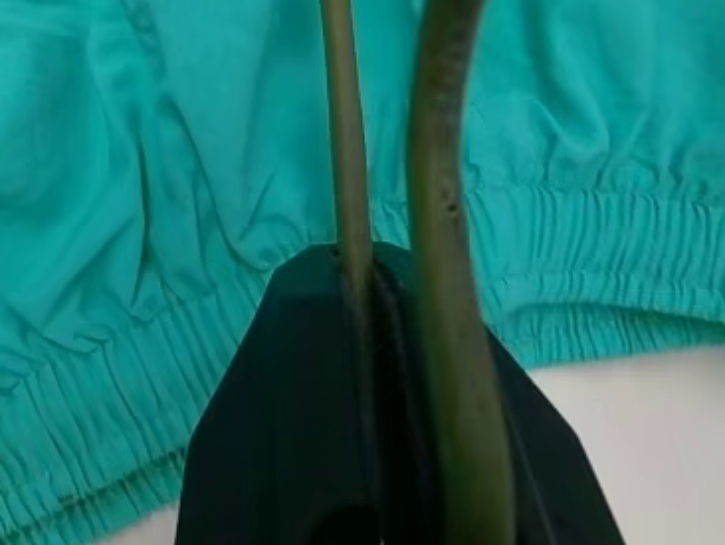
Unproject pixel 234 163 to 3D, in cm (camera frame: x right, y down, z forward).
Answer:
(-1.8, -1.5, 10.8)

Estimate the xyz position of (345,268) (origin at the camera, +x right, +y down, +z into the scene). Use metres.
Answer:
(-0.002, 0.000, 0.082)

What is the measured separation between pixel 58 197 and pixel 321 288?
0.049 metres

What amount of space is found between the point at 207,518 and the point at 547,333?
0.088 meters

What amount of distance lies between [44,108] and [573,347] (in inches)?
3.77

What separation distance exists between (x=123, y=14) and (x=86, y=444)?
0.062m

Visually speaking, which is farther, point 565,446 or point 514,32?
point 514,32

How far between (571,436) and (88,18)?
0.085m

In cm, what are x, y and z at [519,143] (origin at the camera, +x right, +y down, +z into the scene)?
(2.5, -2.1, 12.7)

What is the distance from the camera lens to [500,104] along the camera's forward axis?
126 mm

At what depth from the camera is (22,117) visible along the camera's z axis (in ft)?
0.333

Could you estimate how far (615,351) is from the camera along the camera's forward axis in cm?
14.4

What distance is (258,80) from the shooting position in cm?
10.9

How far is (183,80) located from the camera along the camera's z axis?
107 millimetres

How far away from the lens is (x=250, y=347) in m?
0.074

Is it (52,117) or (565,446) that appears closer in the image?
(565,446)

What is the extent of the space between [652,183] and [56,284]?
0.097 metres

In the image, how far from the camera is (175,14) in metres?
0.107

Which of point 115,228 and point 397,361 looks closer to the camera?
point 397,361

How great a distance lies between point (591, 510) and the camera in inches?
2.66

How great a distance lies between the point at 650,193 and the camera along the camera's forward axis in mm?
136
